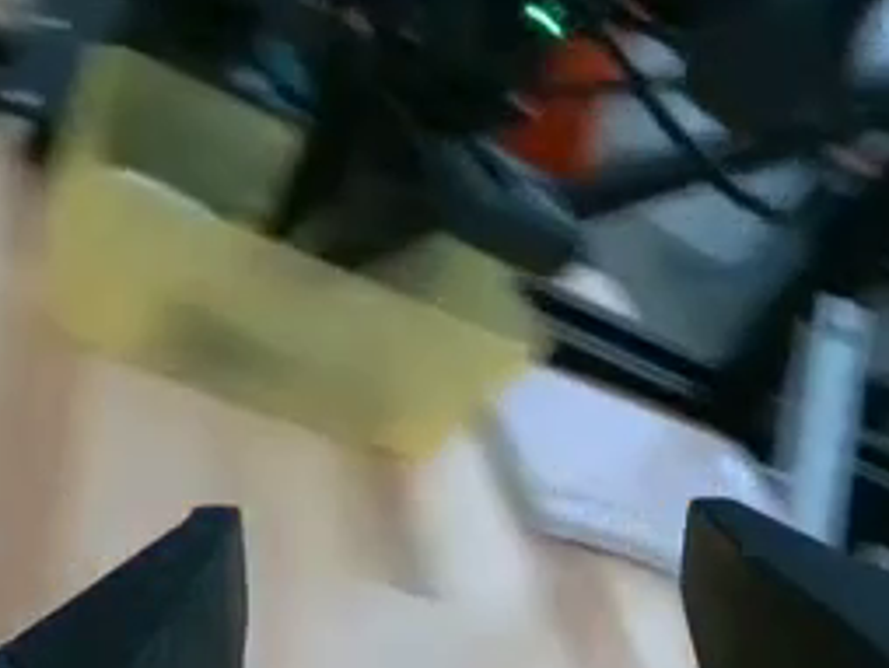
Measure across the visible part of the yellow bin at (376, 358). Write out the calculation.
Physical size ~ 18.1 cm
Edge pixels: (54, 172), (513, 379)
Apparent size = sqrt((513 - 54)**2 + (379 - 172)**2) = 504 px
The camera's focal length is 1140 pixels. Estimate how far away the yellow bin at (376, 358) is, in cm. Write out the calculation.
Depth = focal length * physical size / apparent size = 1140 * 18.1 / 504 = 40.9 cm
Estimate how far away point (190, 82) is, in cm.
47.2
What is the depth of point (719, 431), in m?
0.622
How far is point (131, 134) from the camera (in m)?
0.477
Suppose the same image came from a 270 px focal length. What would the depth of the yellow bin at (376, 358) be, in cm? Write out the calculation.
Depth = focal length * physical size / apparent size = 270 * 18.1 / 504 = 9.7 cm
